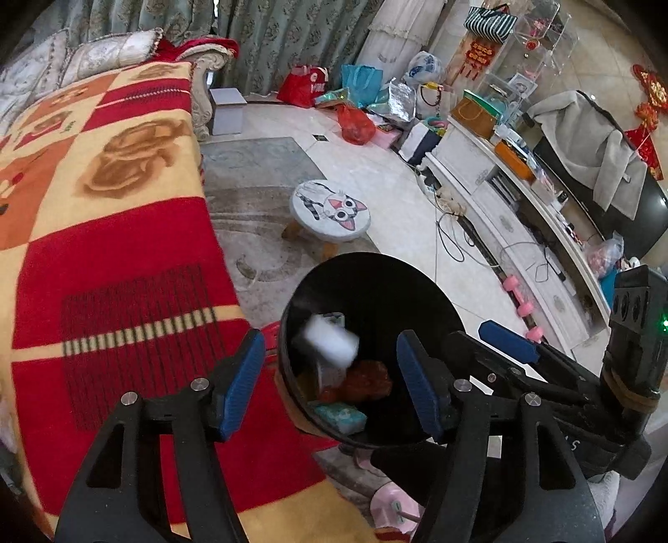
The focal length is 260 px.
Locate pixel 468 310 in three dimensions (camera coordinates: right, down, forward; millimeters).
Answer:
(603, 163, 1006)

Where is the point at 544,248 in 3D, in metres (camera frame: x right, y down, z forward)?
(1.137, -0.131, 1.019)

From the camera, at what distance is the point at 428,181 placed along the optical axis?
58.28 inches

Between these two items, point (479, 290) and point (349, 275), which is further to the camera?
point (479, 290)

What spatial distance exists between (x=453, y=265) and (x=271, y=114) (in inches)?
58.15

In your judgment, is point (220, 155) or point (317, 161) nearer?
point (220, 155)

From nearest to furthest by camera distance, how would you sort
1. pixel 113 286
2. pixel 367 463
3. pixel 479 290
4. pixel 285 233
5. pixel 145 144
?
pixel 113 286, pixel 145 144, pixel 367 463, pixel 285 233, pixel 479 290

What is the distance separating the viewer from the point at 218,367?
86 millimetres

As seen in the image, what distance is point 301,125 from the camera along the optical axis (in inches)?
58.43

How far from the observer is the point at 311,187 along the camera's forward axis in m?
0.826

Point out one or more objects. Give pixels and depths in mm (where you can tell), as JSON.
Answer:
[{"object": "white cabinet", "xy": [501, 184], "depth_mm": 1178}, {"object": "round black trash bin", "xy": [371, 272], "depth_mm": 296}, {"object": "white foam block", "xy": [330, 338]}, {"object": "red plastic bag", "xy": [367, 378], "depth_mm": 354}, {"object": "cat-face stool", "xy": [330, 209], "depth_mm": 790}]

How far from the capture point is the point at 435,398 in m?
0.070

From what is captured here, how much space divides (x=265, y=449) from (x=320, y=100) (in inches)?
84.71

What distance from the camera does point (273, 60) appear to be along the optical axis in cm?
142.9

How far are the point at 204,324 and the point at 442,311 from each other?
0.821 ft

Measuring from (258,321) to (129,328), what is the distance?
56.3 cm

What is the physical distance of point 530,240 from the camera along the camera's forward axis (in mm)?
1063

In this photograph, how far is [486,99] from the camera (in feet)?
3.886
